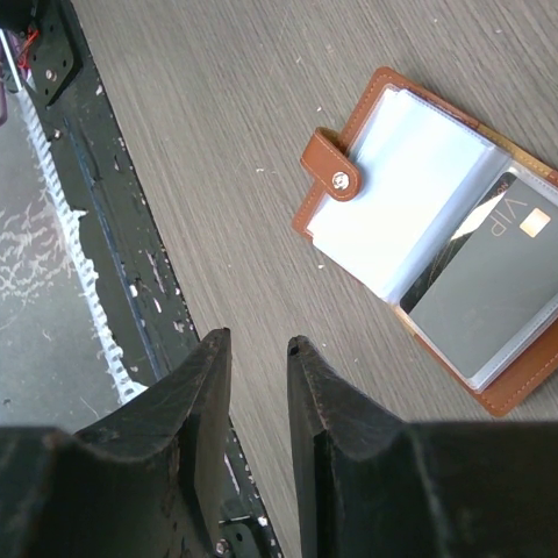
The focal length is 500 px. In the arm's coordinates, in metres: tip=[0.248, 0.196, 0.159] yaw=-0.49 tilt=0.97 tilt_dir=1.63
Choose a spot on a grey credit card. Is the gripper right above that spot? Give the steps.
Grey credit card: at (510, 270)
Going straight down, the gripper lands at: (423, 300)
Error right in the image ≈ 0.042 m
Error up in the image ≈ 0.018 m
Image right, in the arm's axes = (cos(yaw), sin(yaw)) = (cos(-0.49), sin(-0.49)) = (0.882, -0.471)
Image up, in the arm's axes = (-sin(yaw), cos(yaw)) = (0.471, 0.882)
Move = error right · image right + error up · image up = 0.042 · (0.882, -0.471) + 0.018 · (0.471, 0.882) = (0.046, -0.004) m
New position = tip + move = (0.248, 0.196) + (0.046, -0.004) = (0.294, 0.192) m
Distance to move = √(0.046² + (-0.004)²) = 0.046 m
Lined up (within 0.02 m)? 0.046 ≥ 0.02, so no
